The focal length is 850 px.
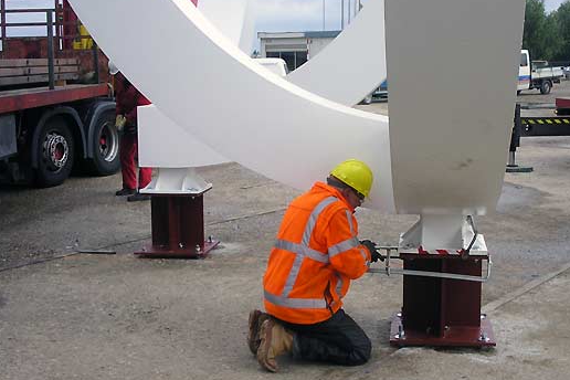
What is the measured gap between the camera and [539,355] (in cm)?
508

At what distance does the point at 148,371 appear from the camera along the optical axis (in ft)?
16.1

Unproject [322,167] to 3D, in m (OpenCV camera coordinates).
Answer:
(0.22, -0.14, 5.08)

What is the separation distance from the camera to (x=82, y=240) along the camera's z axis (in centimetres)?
843

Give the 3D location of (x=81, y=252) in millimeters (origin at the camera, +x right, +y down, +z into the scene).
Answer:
(-1875, 574, 7898)

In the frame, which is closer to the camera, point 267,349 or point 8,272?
point 267,349

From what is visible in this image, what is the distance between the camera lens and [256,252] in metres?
7.79

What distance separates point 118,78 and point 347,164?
6.28 metres

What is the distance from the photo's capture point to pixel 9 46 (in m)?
13.8

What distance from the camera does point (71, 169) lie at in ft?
40.5

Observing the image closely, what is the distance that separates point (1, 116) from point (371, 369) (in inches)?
233

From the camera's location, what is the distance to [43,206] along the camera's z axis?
10371 millimetres

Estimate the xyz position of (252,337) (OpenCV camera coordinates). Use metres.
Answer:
(-0.19, 0.87, 5.01)

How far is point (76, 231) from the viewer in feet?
29.0

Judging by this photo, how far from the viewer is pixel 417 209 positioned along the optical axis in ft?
16.4

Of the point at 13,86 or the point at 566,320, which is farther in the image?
the point at 13,86

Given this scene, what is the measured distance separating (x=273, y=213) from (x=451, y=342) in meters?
4.72

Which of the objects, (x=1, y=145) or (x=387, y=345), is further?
(x=1, y=145)

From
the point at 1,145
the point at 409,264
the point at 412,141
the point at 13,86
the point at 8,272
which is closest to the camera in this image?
the point at 412,141

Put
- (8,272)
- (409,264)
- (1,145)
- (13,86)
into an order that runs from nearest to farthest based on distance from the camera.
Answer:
(409,264) → (8,272) → (1,145) → (13,86)

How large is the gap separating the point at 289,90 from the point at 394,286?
2278 mm

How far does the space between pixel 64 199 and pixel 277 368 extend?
6.57 meters

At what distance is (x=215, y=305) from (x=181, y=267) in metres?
1.16
